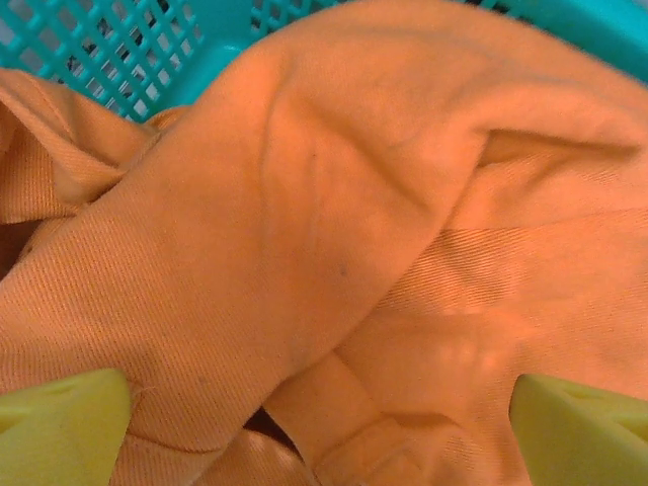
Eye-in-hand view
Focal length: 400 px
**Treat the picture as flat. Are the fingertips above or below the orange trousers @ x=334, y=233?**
Below.

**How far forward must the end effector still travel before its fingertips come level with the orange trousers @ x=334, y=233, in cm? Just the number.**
6.0

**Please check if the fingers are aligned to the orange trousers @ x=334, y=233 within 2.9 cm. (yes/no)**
Yes.

